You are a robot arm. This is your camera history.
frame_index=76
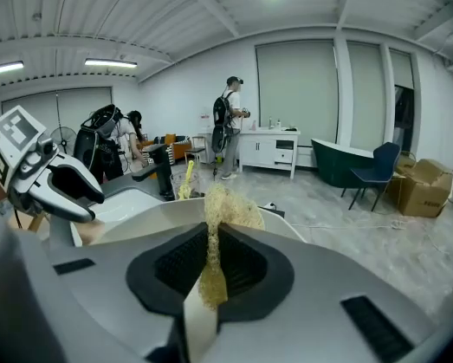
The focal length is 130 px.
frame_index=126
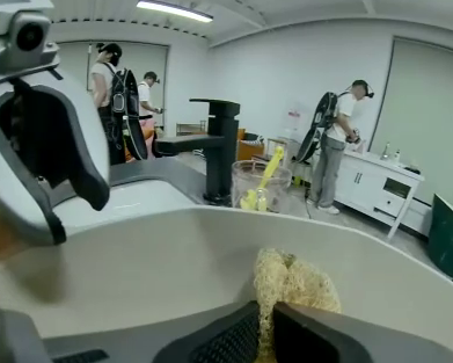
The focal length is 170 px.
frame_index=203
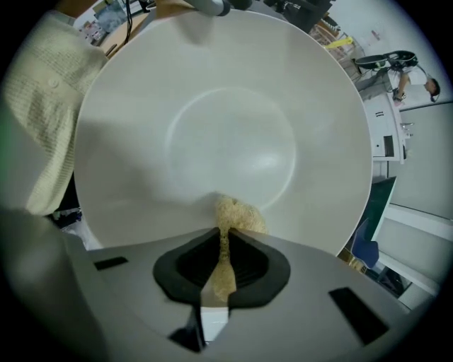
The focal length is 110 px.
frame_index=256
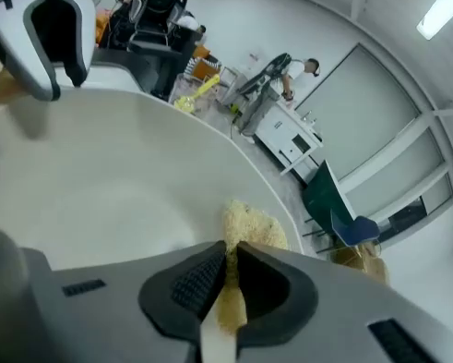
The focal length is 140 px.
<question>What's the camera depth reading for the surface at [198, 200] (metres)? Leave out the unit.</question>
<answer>0.17</answer>
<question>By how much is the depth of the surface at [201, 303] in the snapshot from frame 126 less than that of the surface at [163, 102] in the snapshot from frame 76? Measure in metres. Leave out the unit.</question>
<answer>3.11</answer>
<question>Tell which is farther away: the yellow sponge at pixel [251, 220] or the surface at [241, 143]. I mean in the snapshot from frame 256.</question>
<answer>surface at [241, 143]</answer>
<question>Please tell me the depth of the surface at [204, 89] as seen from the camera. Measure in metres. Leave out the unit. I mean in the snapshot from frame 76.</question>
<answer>2.63</answer>
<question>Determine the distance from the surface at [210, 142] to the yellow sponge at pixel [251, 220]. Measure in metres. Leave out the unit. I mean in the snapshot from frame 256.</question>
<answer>0.10</answer>
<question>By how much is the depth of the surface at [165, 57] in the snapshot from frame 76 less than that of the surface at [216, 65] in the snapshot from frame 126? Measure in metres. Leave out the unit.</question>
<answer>2.00</answer>
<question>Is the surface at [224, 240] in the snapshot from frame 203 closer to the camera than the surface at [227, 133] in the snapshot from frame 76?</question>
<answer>yes</answer>
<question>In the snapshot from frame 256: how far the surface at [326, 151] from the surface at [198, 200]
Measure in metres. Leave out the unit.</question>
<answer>2.83</answer>
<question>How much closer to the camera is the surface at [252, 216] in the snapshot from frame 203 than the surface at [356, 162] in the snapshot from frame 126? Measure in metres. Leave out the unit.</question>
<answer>1.61</answer>
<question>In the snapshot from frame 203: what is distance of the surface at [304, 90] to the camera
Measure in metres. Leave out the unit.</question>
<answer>0.14</answer>
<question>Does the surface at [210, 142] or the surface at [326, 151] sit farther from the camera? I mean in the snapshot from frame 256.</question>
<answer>surface at [326, 151]</answer>
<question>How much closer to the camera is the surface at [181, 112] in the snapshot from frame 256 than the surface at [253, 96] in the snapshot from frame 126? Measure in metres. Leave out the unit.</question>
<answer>3.33</answer>
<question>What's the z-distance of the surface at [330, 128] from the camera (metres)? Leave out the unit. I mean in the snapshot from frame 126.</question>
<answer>1.71</answer>
